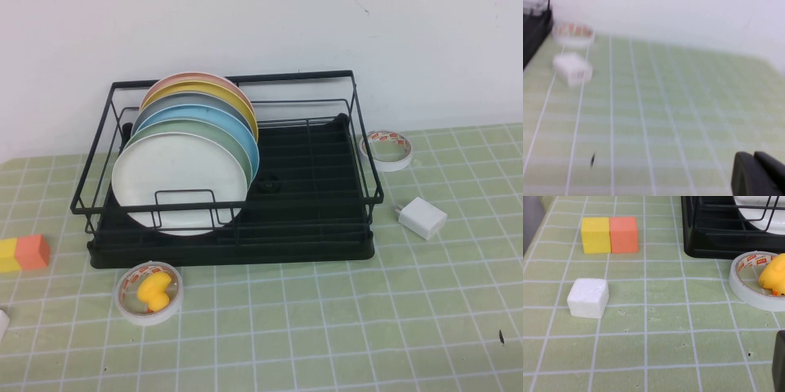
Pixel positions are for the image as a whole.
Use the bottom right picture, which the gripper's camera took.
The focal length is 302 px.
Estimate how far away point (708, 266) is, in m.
0.43
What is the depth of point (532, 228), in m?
0.69
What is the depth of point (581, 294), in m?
0.33
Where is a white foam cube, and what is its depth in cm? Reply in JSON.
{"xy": [587, 296], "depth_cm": 32.8}
